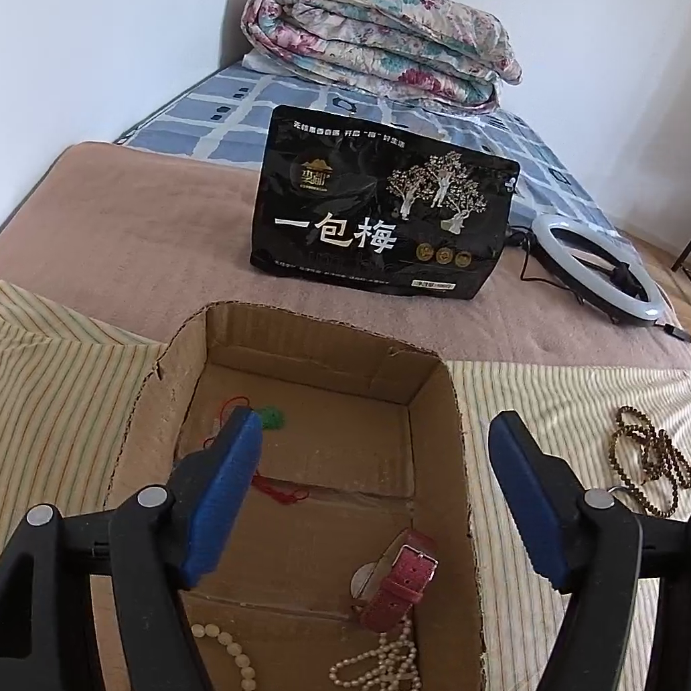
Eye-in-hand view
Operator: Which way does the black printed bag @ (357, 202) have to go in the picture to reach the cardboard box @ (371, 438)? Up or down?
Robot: down
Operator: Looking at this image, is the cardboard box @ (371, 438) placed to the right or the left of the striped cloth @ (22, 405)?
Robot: right
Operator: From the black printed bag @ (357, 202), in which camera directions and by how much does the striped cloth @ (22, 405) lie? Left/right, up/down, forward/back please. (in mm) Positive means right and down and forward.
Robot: -224, 159, -156
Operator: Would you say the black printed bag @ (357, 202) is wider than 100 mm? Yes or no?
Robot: yes
